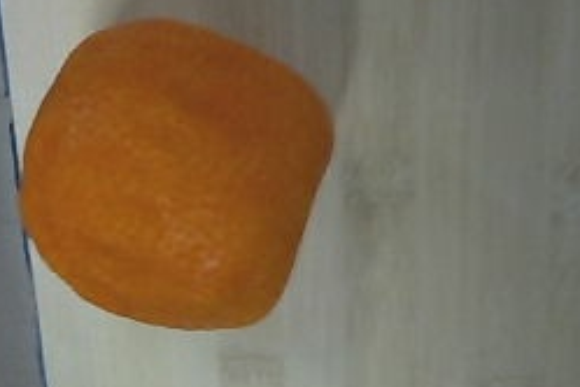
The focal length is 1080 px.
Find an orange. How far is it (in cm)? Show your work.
Position in the image: (180, 148)
Edges: (122, 312), (216, 34)
Size in the image = √((216 - 122)² + (312 - 34)²) = 293 px
Actual size ≈ 6.8 cm
Distance = focal length · actual size / size in the image = 1080 · 6.8 / 293 = 25.1 cm
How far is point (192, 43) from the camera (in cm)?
24.8
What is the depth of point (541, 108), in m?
0.289
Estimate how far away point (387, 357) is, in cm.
31.9
